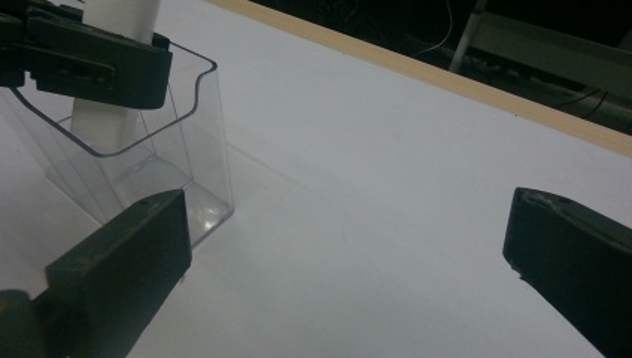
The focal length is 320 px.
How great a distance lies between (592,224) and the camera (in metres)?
0.065

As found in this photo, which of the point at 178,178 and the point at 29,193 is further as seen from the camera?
the point at 29,193

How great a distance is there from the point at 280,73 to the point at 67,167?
0.752 feet

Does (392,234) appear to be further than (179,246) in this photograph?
Yes

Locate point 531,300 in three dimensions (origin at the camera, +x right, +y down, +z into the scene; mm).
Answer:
(126, 71, 187)

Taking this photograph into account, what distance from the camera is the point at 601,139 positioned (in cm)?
33.4

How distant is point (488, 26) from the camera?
52.72 inches

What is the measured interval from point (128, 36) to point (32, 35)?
1.12 inches

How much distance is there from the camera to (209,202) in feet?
0.611

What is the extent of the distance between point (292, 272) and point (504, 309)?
122 mm

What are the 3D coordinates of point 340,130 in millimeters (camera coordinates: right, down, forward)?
(23, -42, 282)

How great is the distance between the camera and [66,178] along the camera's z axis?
0.183 m

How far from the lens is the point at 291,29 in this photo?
0.472 meters

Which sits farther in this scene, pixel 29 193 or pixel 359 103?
pixel 359 103

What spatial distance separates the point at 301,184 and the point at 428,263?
0.327 feet

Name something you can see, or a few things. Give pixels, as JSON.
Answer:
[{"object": "clear plastic holder", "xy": [188, 149]}]

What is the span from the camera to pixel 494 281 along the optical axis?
193mm

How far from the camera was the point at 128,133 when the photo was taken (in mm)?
136
